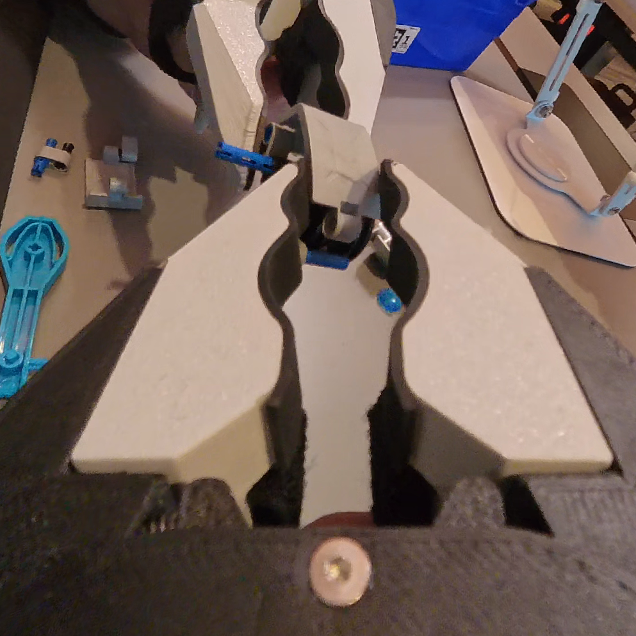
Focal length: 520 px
Estimate, in the real 3D scene, the distance from the spot at column 334, row 129 to the spot at column 487, row 0. Report lengths in m. Just the number.
0.404
Estimate, in the real 3D scene, the distance from the spot at column 515, row 365 to the spot at column 480, row 360. Report lengths in m. Just the number.
0.005
Estimate, in the real 3D scene, the distance from the spot at column 323, row 606 to the spot at column 234, row 35. Report lengths in m. Just the number.
0.161
closer to camera: the spot at column 487, row 0 or the spot at column 515, row 365?
spot at column 515, row 365
